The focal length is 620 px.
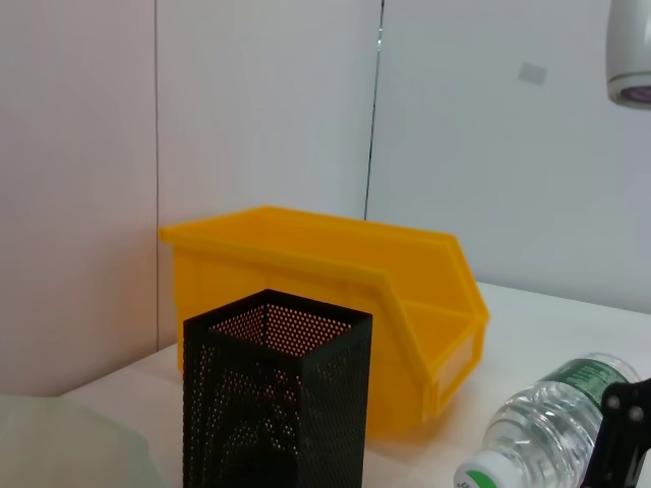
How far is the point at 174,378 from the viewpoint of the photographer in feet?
1.600

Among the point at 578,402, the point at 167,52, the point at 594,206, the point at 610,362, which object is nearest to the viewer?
the point at 578,402

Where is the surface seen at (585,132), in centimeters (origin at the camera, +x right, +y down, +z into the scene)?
(30.8, -13.2, 72.3)

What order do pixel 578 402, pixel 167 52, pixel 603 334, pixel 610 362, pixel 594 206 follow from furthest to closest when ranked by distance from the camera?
pixel 594 206
pixel 603 334
pixel 167 52
pixel 610 362
pixel 578 402

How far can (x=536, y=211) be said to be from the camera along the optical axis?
30.05 inches

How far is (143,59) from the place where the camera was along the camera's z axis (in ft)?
1.571

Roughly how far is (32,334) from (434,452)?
28.5 cm

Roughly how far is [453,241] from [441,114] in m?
0.358

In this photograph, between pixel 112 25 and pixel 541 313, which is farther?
pixel 541 313

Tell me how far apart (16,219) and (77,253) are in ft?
0.185

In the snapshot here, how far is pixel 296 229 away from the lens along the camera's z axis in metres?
0.542

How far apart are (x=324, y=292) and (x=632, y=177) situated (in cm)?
48.4

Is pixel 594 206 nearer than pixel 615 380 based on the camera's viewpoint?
No

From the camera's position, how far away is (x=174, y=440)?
15.86 inches

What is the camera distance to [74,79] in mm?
429

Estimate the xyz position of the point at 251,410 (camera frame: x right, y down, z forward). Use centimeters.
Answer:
(-3.1, 7.6, 28.8)

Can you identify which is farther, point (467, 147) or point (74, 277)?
point (467, 147)

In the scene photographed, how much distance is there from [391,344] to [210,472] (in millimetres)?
131

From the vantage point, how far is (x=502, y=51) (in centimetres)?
74.8

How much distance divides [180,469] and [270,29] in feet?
1.372

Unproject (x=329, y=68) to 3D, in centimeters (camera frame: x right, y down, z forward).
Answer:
(1.2, -20.5, 71.6)

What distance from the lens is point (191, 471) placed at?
317mm

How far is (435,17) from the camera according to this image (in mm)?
776
